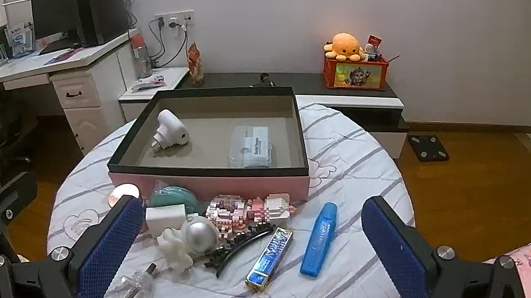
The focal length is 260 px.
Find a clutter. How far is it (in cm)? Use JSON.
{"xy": [171, 133], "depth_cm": 42.4}
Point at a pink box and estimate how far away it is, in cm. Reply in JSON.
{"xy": [211, 113], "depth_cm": 53.2}
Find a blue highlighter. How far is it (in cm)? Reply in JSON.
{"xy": [324, 225], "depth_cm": 28.7}
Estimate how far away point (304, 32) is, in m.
1.373
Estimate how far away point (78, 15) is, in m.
1.069
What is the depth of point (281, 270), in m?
0.253
